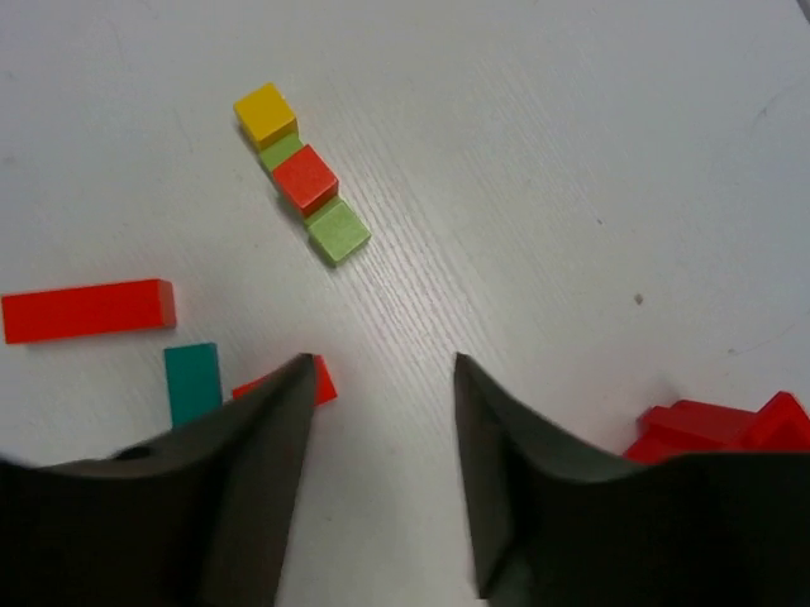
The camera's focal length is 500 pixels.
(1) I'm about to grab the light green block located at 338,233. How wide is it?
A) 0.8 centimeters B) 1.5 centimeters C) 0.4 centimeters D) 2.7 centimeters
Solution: D
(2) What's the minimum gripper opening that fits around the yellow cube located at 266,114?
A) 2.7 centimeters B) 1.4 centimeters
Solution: A
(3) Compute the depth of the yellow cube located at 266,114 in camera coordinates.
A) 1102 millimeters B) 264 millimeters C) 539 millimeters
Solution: B
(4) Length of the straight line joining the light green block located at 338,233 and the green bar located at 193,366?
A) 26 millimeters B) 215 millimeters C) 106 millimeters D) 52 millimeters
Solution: C
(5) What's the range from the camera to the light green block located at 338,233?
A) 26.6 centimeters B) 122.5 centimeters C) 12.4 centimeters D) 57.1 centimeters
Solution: A
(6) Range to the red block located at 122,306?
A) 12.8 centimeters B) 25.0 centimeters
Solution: B
